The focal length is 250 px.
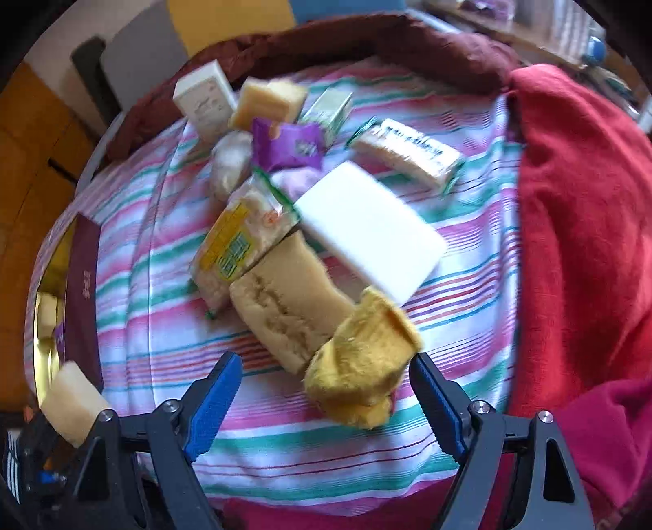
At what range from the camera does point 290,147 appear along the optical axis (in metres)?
0.176

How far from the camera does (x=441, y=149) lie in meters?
0.178

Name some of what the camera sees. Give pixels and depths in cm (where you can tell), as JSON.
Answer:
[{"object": "purple packet", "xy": [289, 147], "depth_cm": 17.5}, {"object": "tan sponge slab", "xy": [285, 297], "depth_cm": 14.7}, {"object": "rolled yellow sock", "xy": [359, 362], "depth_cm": 10.2}, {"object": "yellow-labelled snack packet", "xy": [241, 248], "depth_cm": 15.6}, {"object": "red blanket", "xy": [578, 203]}, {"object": "white block", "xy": [371, 232], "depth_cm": 15.3}]

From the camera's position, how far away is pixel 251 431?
0.503 feet

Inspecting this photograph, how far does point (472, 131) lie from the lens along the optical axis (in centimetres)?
19.7

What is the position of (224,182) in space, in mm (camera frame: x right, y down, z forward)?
(-85, -87, 187)

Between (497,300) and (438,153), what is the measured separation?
5.09 inches

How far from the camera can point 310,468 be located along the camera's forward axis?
139mm

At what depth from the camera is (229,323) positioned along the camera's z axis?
0.181 meters

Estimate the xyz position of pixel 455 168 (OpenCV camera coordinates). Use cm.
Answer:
(11.0, -9.8, 17.4)

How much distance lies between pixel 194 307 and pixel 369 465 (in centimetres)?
18.2

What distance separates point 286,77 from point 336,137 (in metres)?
0.196

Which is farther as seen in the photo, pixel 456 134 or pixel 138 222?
pixel 138 222

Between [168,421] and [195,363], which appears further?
[195,363]

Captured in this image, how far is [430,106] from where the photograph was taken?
21.9 cm

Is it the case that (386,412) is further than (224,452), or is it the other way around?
(224,452)

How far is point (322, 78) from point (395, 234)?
270 millimetres

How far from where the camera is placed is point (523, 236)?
0.147m
